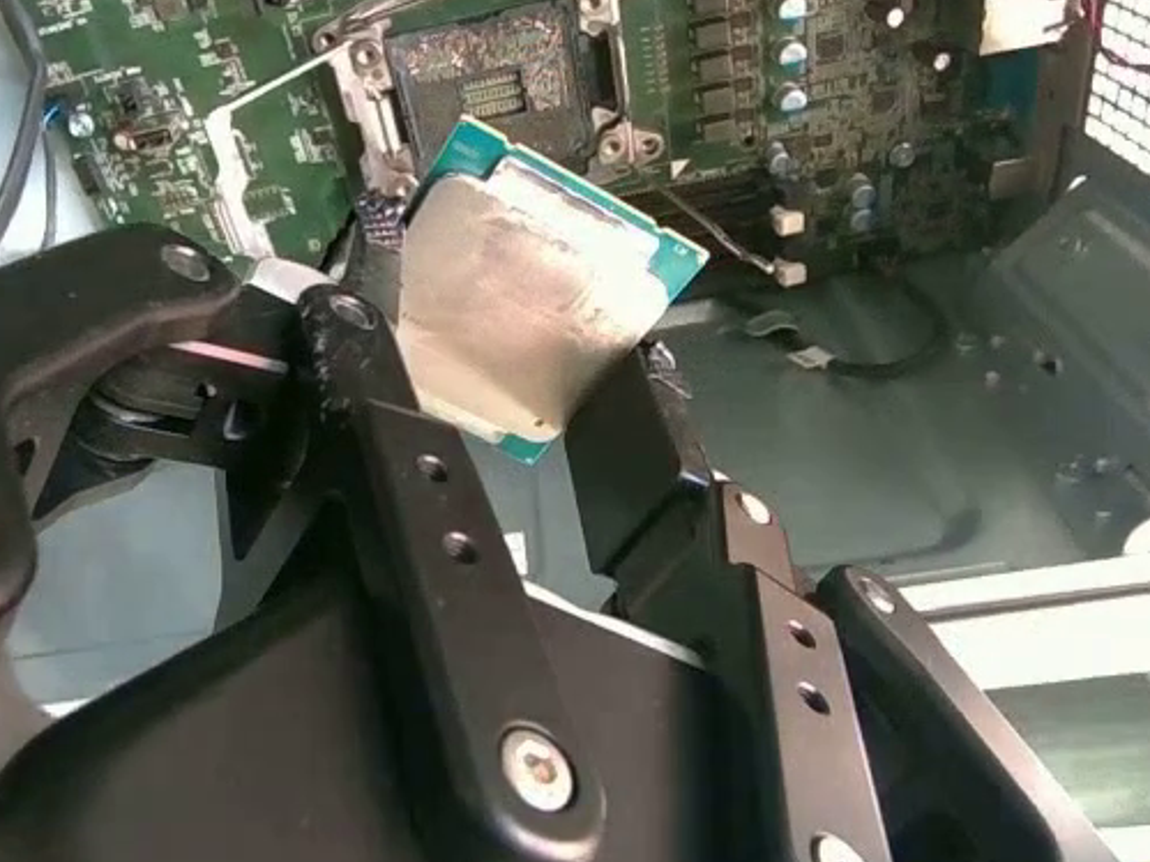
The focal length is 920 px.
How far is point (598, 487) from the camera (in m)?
0.141
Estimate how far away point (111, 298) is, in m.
0.092
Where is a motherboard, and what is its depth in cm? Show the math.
Location: (731, 21)
Edge pixels: (47, 48), (1033, 48)
Apparent span = 1033 - 47 = 986 px
Real span ~ 29.1 cm
Depth = focal length * real span / apparent span = 920 * 29.1 / 986 = 27.2 cm
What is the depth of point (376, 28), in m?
0.277
